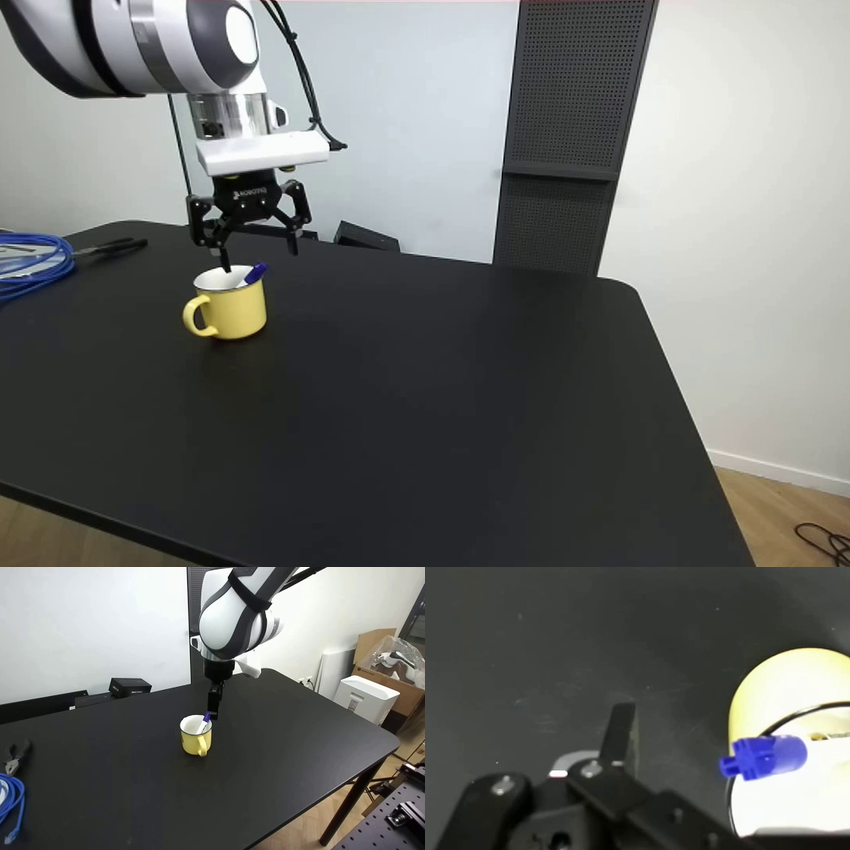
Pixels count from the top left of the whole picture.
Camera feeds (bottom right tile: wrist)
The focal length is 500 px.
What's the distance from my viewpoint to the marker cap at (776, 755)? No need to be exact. about 18 centimeters
